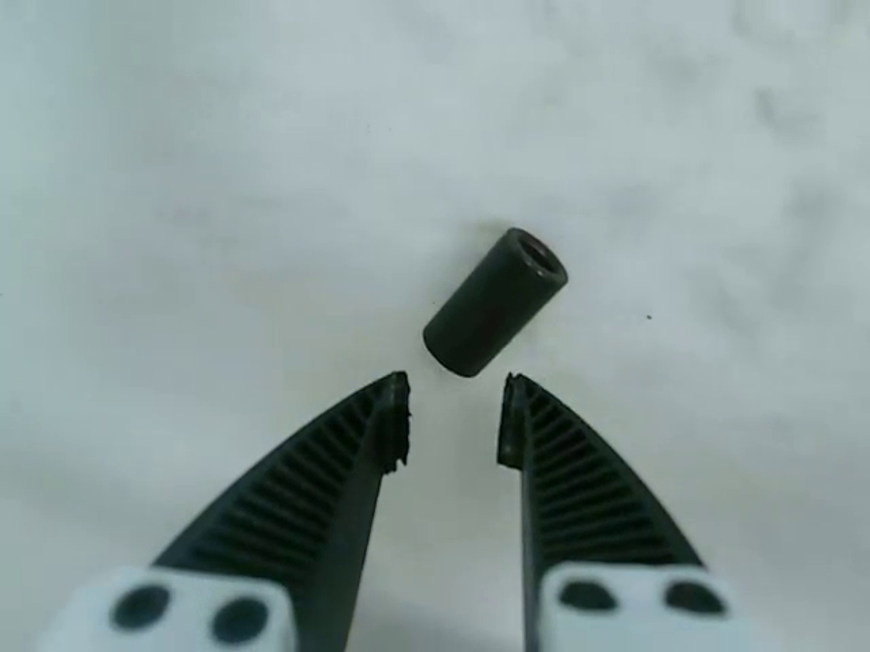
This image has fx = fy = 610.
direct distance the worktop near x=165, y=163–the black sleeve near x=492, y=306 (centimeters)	10
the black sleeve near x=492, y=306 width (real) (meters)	0.02
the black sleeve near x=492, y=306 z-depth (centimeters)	15
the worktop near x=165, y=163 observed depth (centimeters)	17
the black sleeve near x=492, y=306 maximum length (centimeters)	4
